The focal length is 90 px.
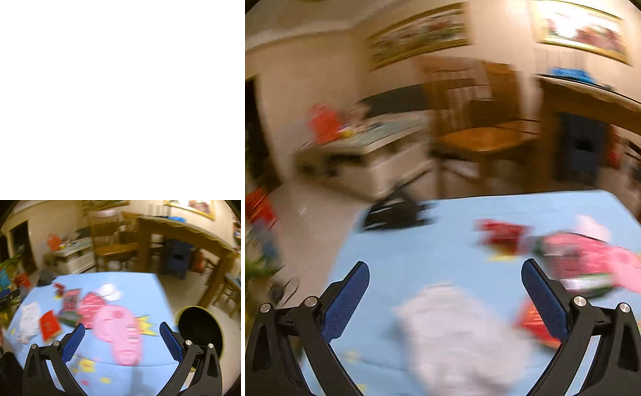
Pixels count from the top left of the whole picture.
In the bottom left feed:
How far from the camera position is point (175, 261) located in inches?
42.97

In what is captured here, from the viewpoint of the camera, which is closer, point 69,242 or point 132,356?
point 132,356

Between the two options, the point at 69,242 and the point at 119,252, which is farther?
the point at 69,242

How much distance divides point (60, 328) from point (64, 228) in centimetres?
381.0

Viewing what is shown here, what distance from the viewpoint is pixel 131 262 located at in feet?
5.114

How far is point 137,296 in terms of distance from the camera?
0.877 feet

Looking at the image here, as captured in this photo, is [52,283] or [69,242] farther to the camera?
[69,242]

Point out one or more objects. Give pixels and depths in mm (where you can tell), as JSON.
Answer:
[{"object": "round bin", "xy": [200, 329]}, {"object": "crumpled white tissue", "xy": [29, 319]}, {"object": "light blue tablecloth", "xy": [143, 293], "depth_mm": 276}, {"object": "flat red packet", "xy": [49, 326], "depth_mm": 174}, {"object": "small red wrapper", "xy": [59, 288]}, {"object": "blue crate", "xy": [174, 258], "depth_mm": 1075}]

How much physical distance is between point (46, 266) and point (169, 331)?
127.64 inches

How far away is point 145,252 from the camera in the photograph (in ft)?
2.310

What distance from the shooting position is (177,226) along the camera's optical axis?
0.410 metres

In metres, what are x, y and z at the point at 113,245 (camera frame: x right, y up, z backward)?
(-0.097, 0.625, -0.987)

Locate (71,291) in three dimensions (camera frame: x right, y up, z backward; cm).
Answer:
(-15.5, 1.9, -25.2)

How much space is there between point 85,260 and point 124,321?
142.7cm

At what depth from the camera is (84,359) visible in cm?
13.6

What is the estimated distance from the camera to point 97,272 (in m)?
0.369

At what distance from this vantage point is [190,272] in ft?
4.648

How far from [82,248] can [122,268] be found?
27.93 inches
